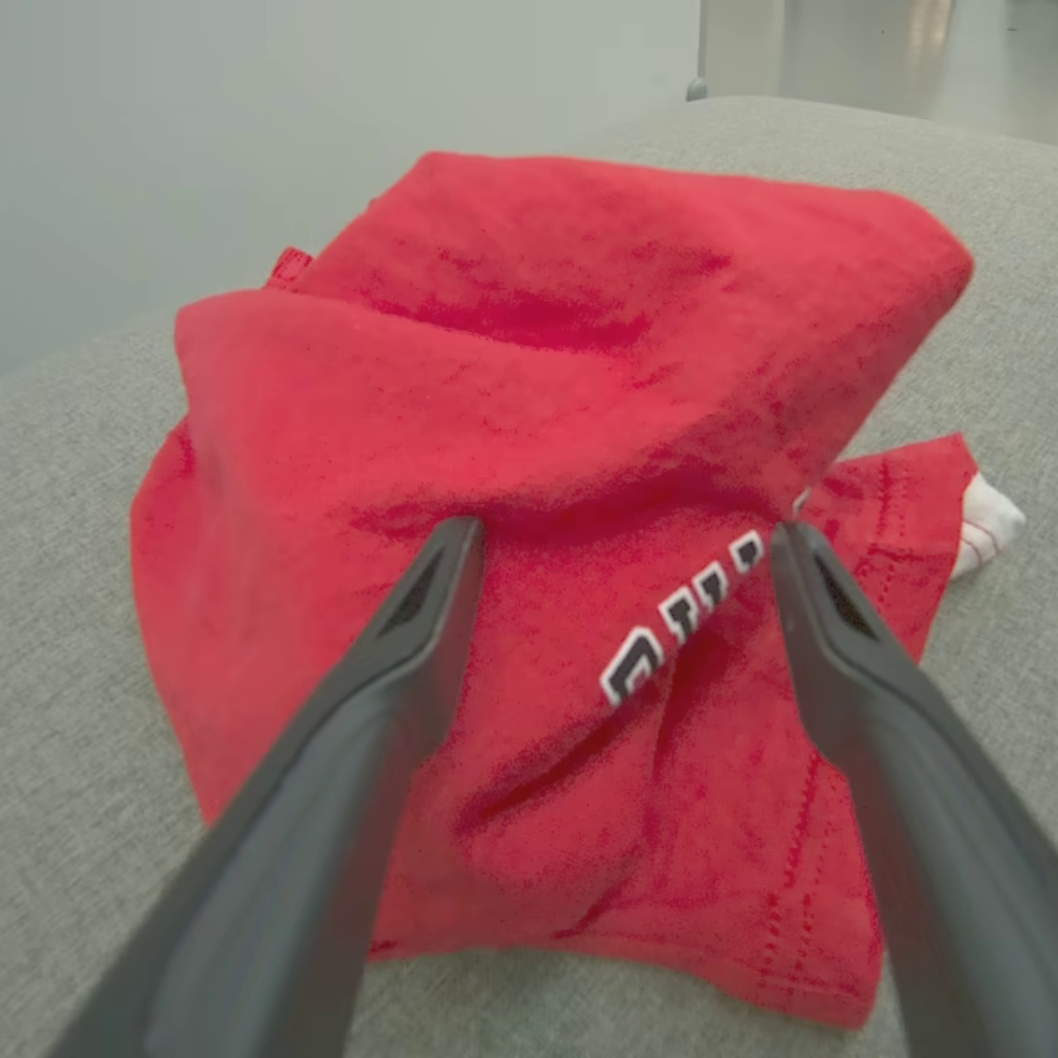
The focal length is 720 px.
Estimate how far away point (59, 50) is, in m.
0.475
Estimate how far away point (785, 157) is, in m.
0.390
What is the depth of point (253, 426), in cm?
11.7
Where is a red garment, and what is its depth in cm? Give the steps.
Pixel: (579, 354)
Opposite edges: (485, 943), (602, 164)
Size in pixels = √((602 − 485)² + (943 − 164)²) = 788 px
Real size ≈ 12.3 cm
Depth = focal length × real size ÷ size in pixels = 720 × 12.3 ÷ 788 = 11.2 cm
